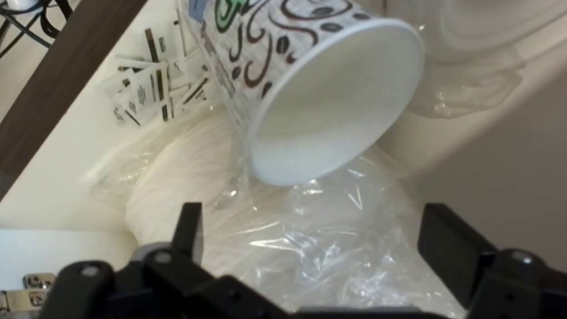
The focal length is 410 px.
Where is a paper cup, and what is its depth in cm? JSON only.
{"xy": [316, 62], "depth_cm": 14.6}
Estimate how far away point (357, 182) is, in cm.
25.4
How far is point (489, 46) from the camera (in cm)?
28.9
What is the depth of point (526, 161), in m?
0.367
